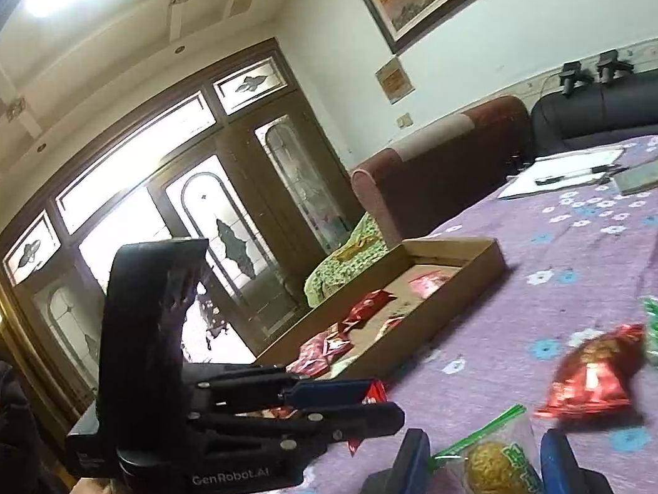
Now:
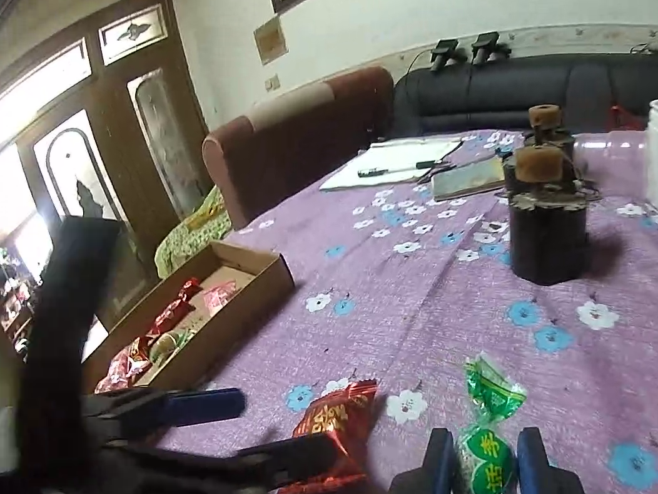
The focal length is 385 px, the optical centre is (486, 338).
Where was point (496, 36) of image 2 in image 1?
[616, 54]
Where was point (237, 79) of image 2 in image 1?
[367, 120]
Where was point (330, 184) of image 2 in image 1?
[508, 193]
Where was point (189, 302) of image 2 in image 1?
[389, 292]
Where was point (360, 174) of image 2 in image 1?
[537, 182]
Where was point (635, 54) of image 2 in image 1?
out of view
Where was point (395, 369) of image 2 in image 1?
[639, 316]
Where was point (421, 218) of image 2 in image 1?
[615, 209]
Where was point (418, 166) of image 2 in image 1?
[592, 170]
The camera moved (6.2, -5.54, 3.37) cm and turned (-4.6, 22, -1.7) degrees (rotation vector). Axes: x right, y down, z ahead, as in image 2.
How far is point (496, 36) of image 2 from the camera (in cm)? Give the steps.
Same point in image 1: (616, 54)
Lens distortion: too large to triangulate
Depth by eye ≈ 123.9 cm
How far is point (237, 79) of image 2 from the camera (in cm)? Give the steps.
Same point in image 1: (367, 120)
Lens distortion: too large to triangulate
Depth by eye ≈ 192.2 cm
